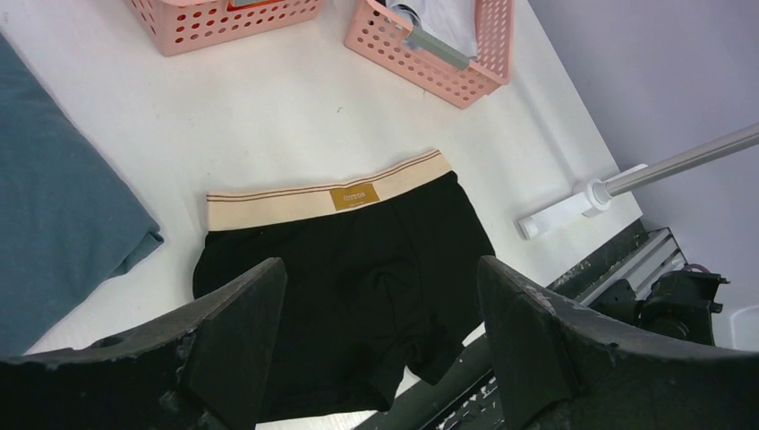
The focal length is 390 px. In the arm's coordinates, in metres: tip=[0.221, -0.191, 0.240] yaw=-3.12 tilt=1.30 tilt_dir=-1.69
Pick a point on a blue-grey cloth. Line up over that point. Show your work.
Blue-grey cloth: pixel (77, 227)
Going straight down, the gripper lands at: (269, 326)
Error right in the picture ≈ -0.148 m
Error up in the picture ≈ 0.059 m
Picture right, in the arm's axes = (cos(yaw), sin(yaw)) = (cos(-3.12), sin(-3.12)) = (-1.000, -0.022)
Picture up, in the arm's axes = (-sin(yaw), cos(yaw)) = (0.022, -1.000)
Move = error right × picture right + error up × picture up = -0.148 × (-1.000, -0.022) + 0.059 × (0.022, -1.000) = (0.149, -0.056) m
New position = tip + move = (0.221, -0.191) + (0.149, -0.056) = (0.370, -0.247) m
Distance to move = √(0.149² + (-0.056)²) = 0.159 m
Lined up already (within 0.02 m)? 0.159 ≥ 0.02, so no
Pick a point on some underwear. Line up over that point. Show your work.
Underwear: pixel (378, 241)
Going straight down, the gripper lands at: (269, 326)
Error right in the picture ≈ 0.104 m
Error up in the picture ≈ 0.092 m
Picture right, in the arm's axes = (cos(yaw), sin(yaw)) = (cos(-3.12), sin(-3.12)) = (-1.000, -0.022)
Picture up, in the arm's axes = (-sin(yaw), cos(yaw)) = (0.022, -1.000)
Move = error right × picture right + error up × picture up = 0.104 × (-1.000, -0.022) + 0.092 × (0.022, -1.000) = (-0.102, -0.094) m
New position = tip + move = (0.221, -0.191) + (-0.102, -0.094) = (0.119, -0.285) m
Distance to move = √((-0.102)² + (-0.094)²) = 0.139 m
Lined up already (within 0.02 m)? 0.139 ≥ 0.02, so no
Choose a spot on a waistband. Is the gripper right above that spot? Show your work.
Waistband: pixel (238, 210)
Going straight down, the gripper lands at: (269, 326)
Error right in the picture ≈ -0.039 m
Error up in the picture ≈ 0.103 m
Picture right, in the arm's axes = (cos(yaw), sin(yaw)) = (cos(-3.12), sin(-3.12)) = (-1.000, -0.022)
Picture up, in the arm's axes = (-sin(yaw), cos(yaw)) = (0.022, -1.000)
Move = error right × picture right + error up × picture up = -0.039 × (-1.000, -0.022) + 0.103 × (0.022, -1.000) = (0.041, -0.102) m
New position = tip + move = (0.221, -0.191) + (0.041, -0.102) = (0.262, -0.293) m
Distance to move = √(0.041² + (-0.102)²) = 0.110 m
Lined up (within 0.02 m)? 0.110 ≥ 0.02, so no
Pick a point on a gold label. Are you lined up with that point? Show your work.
Gold label: pixel (349, 197)
Going straight down, the gripper lands at: (269, 326)
Error right in the picture ≈ 0.070 m
Error up in the picture ≈ 0.137 m
Picture right, in the arm's axes = (cos(yaw), sin(yaw)) = (cos(-3.12), sin(-3.12)) = (-1.000, -0.022)
Picture up, in the arm's axes = (-sin(yaw), cos(yaw)) = (0.022, -1.000)
Move = error right × picture right + error up × picture up = 0.070 × (-1.000, -0.022) + 0.137 × (0.022, -1.000) = (-0.067, -0.139) m
New position = tip + move = (0.221, -0.191) + (-0.067, -0.139) = (0.154, -0.330) m
Distance to move = √((-0.067)² + (-0.139)²) = 0.154 m
Lined up (within 0.02 m)? 0.154 ≥ 0.02, so no
